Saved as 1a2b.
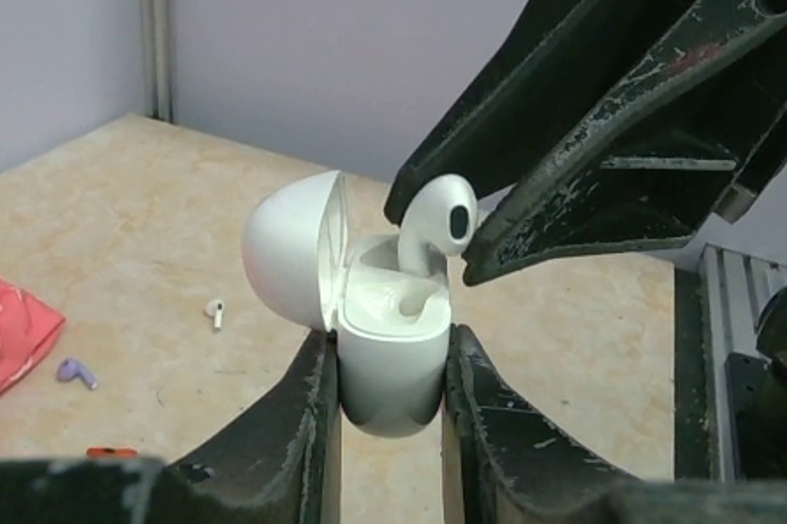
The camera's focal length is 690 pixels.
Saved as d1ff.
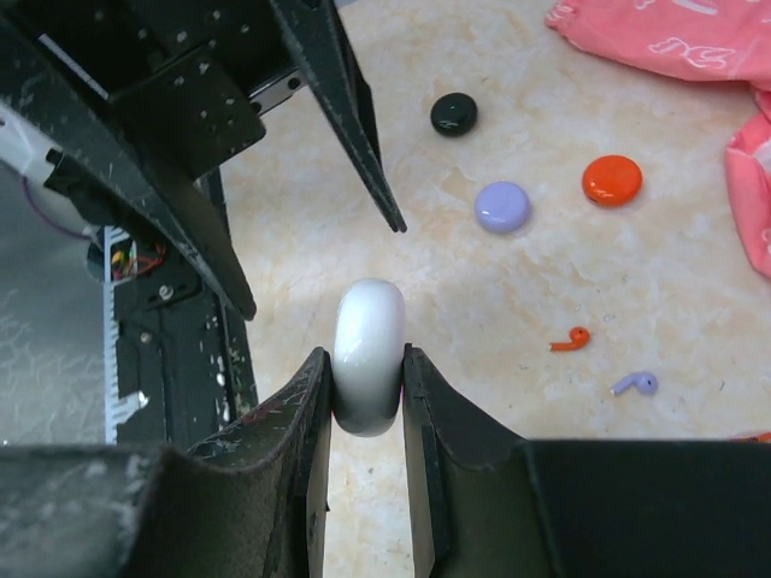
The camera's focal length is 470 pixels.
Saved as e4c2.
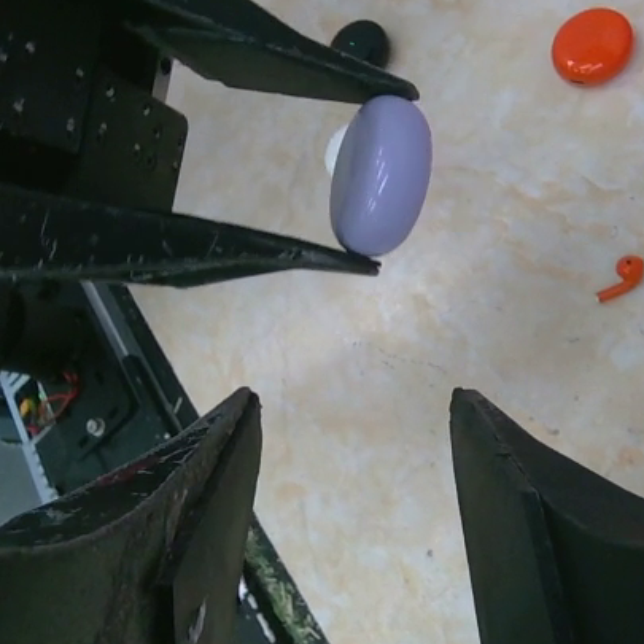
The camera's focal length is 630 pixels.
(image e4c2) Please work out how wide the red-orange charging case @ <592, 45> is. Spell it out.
forty-eight millimetres
